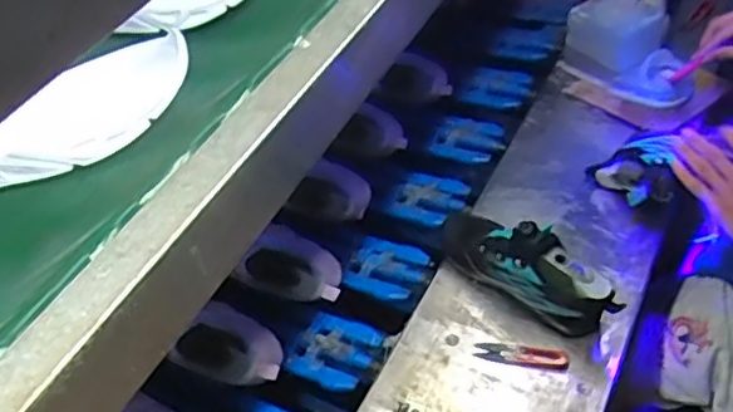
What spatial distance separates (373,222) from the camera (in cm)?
105.1

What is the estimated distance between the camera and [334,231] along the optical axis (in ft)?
3.232

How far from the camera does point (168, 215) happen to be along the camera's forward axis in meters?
0.495

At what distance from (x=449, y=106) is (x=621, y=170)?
1.087ft

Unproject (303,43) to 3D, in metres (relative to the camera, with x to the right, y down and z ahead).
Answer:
(-0.053, -0.136, 0.623)

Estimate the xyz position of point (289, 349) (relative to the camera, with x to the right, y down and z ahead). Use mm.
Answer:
(-93, 174, 901)

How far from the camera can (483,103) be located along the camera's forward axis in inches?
48.59

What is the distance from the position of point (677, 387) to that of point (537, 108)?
1.414 ft

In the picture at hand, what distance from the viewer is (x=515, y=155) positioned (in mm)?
1046

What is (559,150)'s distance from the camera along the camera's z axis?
3.463 ft

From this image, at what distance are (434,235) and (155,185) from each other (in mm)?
563

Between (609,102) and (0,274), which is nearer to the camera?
(0,274)

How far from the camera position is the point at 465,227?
3.033 ft

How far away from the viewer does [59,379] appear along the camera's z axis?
16.64 inches

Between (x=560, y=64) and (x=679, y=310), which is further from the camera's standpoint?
(x=560, y=64)

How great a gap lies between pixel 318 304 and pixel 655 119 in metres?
0.559

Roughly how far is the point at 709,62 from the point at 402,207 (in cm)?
46.9

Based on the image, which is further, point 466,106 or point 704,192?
point 466,106

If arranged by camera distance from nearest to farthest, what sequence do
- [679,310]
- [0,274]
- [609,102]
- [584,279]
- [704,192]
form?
1. [0,274]
2. [584,279]
3. [704,192]
4. [679,310]
5. [609,102]

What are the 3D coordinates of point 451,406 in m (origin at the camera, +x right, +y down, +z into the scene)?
(0.090, 0.212, 0.789)

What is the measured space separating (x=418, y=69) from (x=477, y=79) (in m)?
0.118

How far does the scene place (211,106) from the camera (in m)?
0.590

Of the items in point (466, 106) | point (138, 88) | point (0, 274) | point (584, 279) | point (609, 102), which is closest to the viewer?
point (0, 274)
